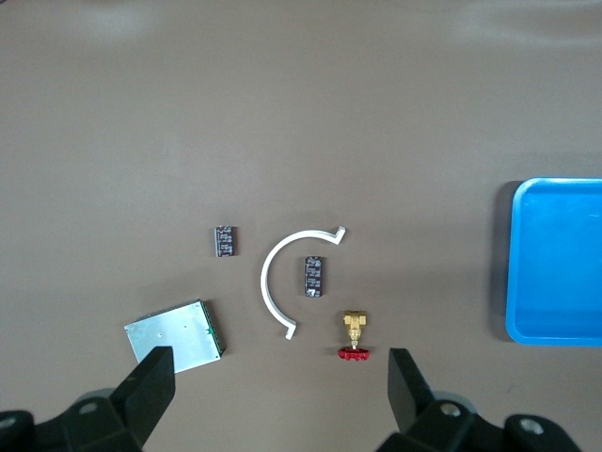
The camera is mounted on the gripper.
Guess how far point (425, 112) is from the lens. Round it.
58cm
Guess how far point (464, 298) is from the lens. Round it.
60cm
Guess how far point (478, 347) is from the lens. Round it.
60cm
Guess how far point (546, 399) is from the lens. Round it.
61cm
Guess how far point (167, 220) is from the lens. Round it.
60cm
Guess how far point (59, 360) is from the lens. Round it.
62cm
